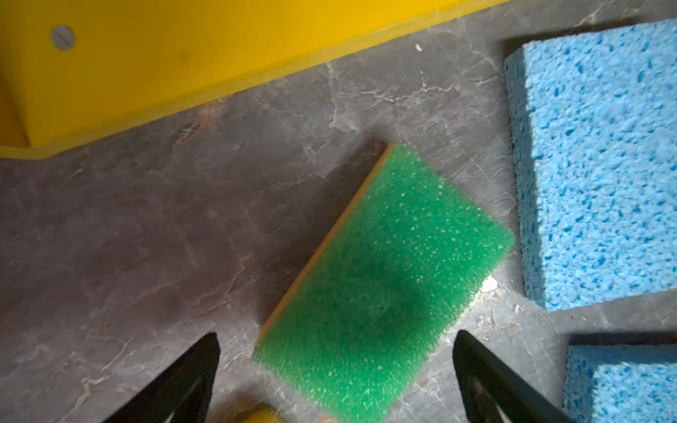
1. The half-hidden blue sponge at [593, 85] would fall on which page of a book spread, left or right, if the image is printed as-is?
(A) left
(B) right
B
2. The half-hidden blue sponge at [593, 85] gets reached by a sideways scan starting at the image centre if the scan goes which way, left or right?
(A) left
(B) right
B
